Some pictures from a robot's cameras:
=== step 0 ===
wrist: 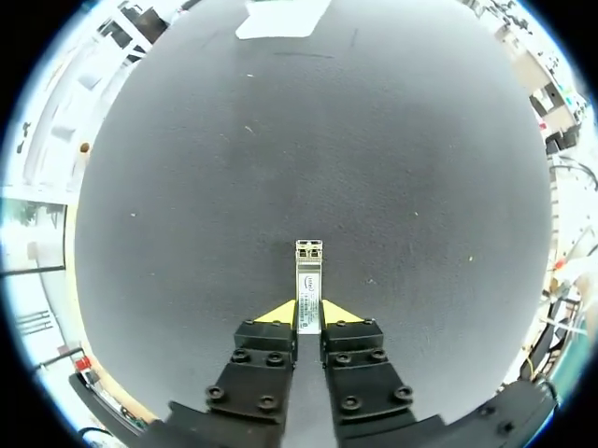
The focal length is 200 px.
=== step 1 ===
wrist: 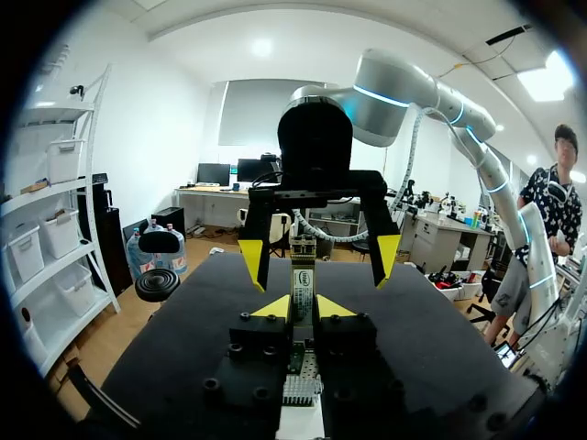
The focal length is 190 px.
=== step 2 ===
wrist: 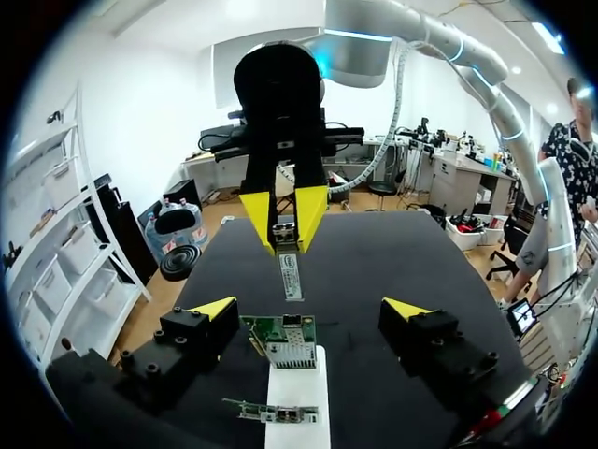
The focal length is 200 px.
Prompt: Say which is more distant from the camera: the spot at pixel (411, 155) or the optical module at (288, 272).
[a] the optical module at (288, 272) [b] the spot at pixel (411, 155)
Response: b

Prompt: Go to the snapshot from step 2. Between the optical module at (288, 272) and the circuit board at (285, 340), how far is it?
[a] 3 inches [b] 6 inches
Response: a

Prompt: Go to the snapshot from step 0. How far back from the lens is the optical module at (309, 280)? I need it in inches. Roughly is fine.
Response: 4 inches

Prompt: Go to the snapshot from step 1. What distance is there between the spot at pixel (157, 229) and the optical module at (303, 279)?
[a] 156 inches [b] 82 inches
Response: b

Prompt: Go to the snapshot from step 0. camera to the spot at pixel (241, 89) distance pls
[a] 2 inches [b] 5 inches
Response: b

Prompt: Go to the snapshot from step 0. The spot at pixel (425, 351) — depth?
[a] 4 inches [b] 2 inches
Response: a

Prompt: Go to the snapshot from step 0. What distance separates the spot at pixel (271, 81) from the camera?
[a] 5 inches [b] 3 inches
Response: a

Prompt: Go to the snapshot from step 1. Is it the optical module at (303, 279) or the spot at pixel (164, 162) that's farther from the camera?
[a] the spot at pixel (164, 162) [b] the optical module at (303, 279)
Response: a

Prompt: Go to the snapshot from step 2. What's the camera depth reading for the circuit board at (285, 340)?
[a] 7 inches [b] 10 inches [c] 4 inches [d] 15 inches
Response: a

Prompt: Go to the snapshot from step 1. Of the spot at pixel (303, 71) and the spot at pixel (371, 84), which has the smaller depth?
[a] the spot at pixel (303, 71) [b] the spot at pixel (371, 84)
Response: b

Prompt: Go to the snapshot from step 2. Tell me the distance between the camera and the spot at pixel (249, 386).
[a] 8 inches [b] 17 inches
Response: a

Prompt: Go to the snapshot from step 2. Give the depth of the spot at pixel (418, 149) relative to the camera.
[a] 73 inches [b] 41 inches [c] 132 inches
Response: a

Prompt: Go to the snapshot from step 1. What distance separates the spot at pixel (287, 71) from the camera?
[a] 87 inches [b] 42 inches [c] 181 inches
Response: a

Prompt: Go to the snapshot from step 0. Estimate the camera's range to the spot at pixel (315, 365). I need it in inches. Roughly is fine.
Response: 4 inches

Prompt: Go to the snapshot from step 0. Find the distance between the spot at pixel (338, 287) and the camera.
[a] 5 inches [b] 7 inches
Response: a

